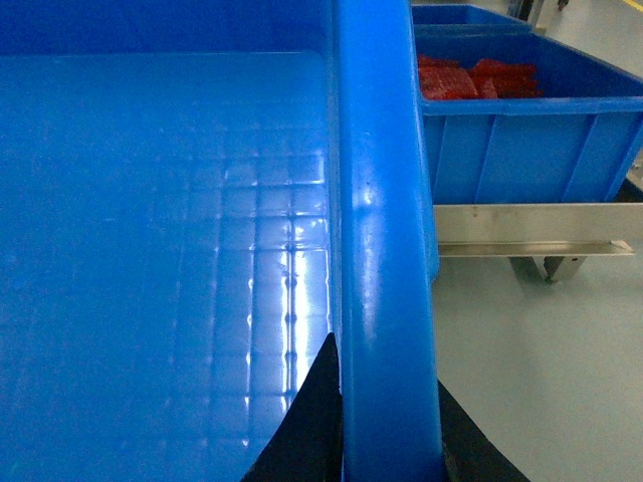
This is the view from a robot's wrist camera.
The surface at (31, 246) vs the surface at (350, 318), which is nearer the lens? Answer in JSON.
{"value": "surface at (350, 318)"}
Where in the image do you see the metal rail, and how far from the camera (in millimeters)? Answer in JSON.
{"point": [522, 234], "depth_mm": 671}
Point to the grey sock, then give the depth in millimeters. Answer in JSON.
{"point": null, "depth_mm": null}
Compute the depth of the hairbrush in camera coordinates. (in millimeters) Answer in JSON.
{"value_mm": null}
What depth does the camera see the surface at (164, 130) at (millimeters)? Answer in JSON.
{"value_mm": 267}
